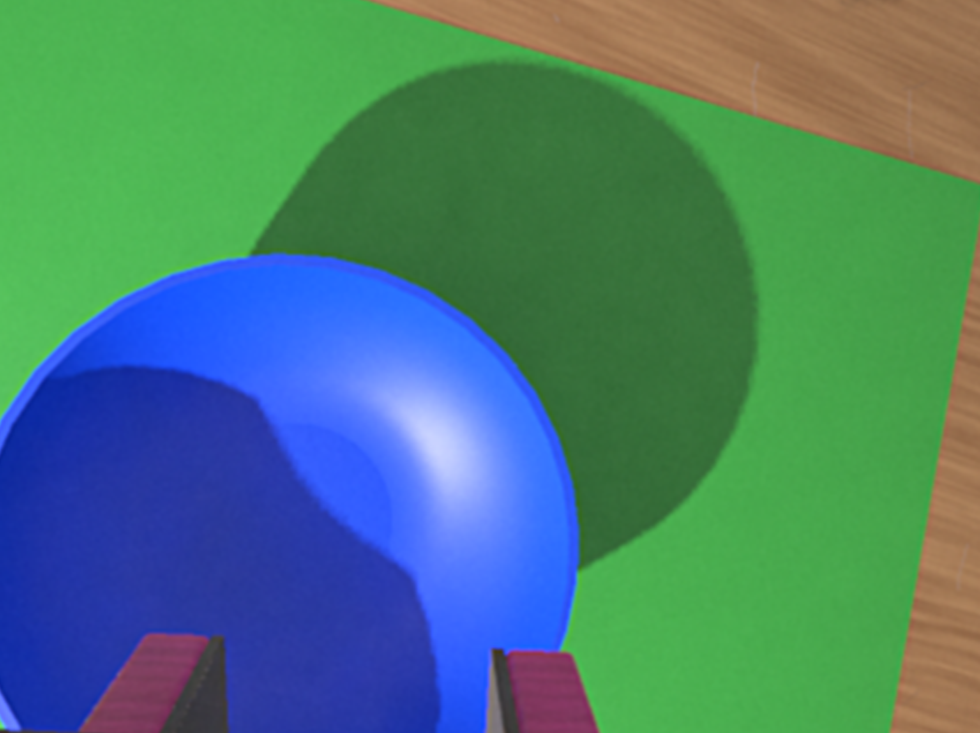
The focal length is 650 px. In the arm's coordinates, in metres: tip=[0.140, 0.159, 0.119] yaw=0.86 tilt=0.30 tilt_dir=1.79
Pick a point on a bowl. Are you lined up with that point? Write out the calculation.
Bowl: pixel (282, 533)
Spot straight below the gripper: (330, 527)
Error right in the picture ≈ -0.017 m
Error up in the picture ≈ -0.002 m
Picture right, in the arm's axes = (cos(yaw), sin(yaw)) = (cos(0.86), sin(0.86)) = (0.652, 0.758)
Picture up, in the arm's axes = (-sin(yaw), cos(yaw)) = (-0.758, 0.652)
Move = error right × picture right + error up × picture up = -0.017 × (0.652, 0.758) + (-0.002) × (-0.758, 0.652) = (-0.010, -0.014) m
Target = tip + move = (0.140, 0.159) + (-0.010, -0.014) = (0.130, 0.145) m
Length of the move = √((-0.010)² + (-0.014)²) = 0.017 m
Lined up (within 0.02 m)? 0.017 < 0.02, so yes
